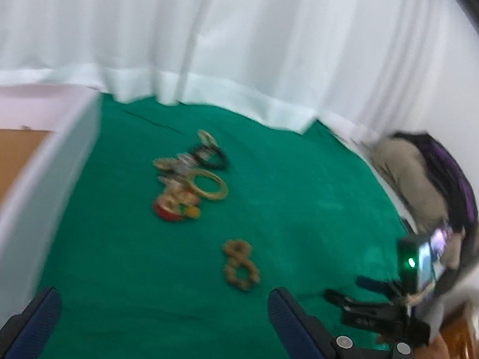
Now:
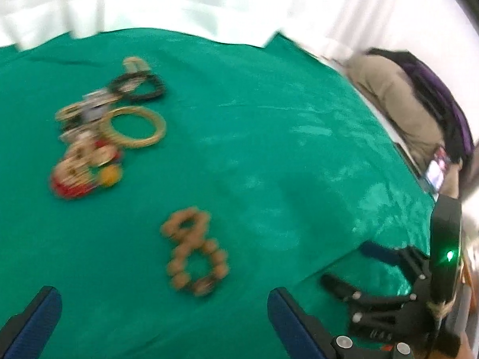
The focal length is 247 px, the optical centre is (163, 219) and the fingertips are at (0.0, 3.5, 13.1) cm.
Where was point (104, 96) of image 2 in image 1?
[188, 160]
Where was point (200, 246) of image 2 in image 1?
[244, 261]
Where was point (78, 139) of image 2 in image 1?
[171, 184]
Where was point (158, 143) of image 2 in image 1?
[221, 198]
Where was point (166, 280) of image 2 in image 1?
[222, 277]
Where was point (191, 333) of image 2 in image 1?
[235, 309]
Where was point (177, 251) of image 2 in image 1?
[230, 261]
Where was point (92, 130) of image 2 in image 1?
[182, 181]
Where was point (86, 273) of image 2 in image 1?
[175, 264]
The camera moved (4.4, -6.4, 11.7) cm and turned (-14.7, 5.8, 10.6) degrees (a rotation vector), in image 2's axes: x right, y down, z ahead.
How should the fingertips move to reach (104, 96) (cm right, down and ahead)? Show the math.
Same point in image 1: (188, 160)
Lens distortion: too large to triangulate
Depth by eye: about 25.1 cm
Right of the camera: about -6.8 cm
Down from the camera: about -14.1 cm
From the fingertips = (right, down, depth) - fingertips = (-6.8, -14.1, 25.1) - (0.0, 3.5, 13.1) = (-6.8, -17.6, 12.0) cm
Between the fingers? no
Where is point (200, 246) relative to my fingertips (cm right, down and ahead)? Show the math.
Same point in image 1: (244, 261)
Lens distortion: small
Without the rotation = (244, 261) rotated by (14.7, -5.8, -10.6) degrees = (217, 184)
Parallax in y = 184 - 246 = -62 px
Pixels from centre = 184 - 219 = -35 px
Depth = (focal length * move down - pixels from centre * move ahead) / parallax = (247 * (-6.4) - (-35) * 11.7) / (-62) = (-1580.8 - (-409.5)) / (-62) = -1171.3 / (-62) = 18.9 cm
Right of the camera = (x - centre x) * depth / focal length = (200 - 163) * 18.9 / 247 = 2.8 cm
Down from the camera = (y - centre y) * depth / focal length = (246 - 219) * 18.9 / 247 = 2.1 cm
From the fingertips = (right, down, depth) - fingertips = (2.8, 2.1, 18.9) - (0.0, 3.5, 13.1) = (2.8, -1.4, 5.8) cm
Between the fingers? no
